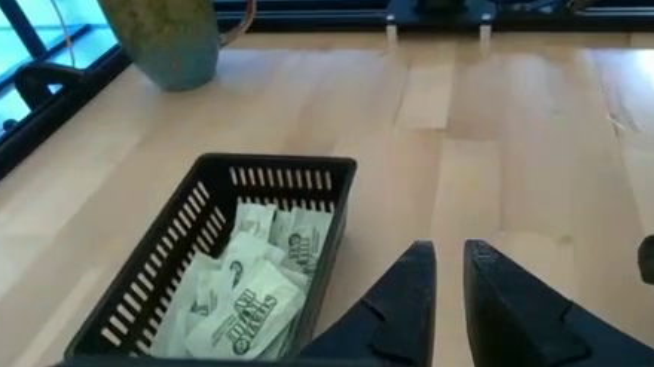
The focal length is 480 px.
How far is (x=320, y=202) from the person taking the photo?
1.121 feet

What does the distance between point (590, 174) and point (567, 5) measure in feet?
0.914

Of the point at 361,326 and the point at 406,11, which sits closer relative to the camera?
the point at 361,326

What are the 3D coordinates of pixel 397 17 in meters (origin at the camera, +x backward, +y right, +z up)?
(-0.557, 0.084, 0.196)

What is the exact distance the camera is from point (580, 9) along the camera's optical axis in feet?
1.728

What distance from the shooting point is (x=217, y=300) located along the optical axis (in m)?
0.271

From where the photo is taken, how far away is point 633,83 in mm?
432

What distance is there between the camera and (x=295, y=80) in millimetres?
528

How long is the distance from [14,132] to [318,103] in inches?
11.44

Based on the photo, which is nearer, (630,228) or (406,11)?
(630,228)

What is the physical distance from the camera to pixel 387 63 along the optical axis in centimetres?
53.0

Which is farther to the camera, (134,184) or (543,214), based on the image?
(134,184)

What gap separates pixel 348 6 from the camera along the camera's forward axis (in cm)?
62.8

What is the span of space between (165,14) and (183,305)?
312 millimetres

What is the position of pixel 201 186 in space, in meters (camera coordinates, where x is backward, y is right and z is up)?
(-0.342, -0.084, -0.002)

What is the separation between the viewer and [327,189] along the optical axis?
1.095 ft

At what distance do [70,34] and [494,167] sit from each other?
3398mm
